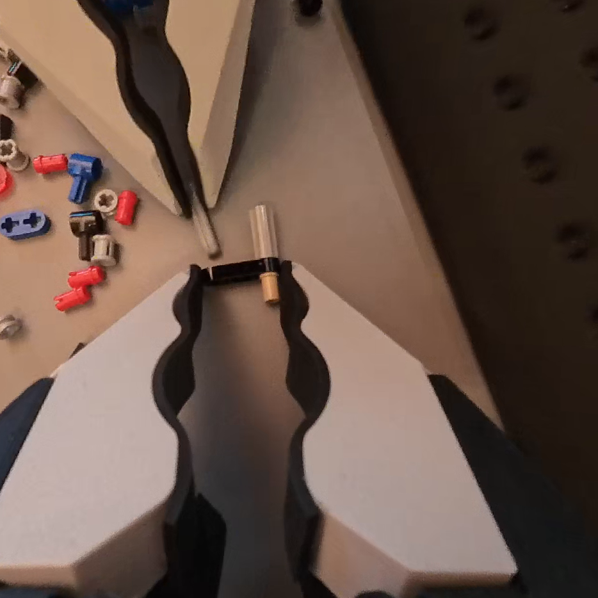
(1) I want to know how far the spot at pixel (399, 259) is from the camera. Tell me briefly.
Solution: Approximately 0.157 metres.
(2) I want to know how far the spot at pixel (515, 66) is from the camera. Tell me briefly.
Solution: Approximately 0.148 metres.
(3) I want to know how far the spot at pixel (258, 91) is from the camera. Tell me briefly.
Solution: Approximately 0.167 metres.
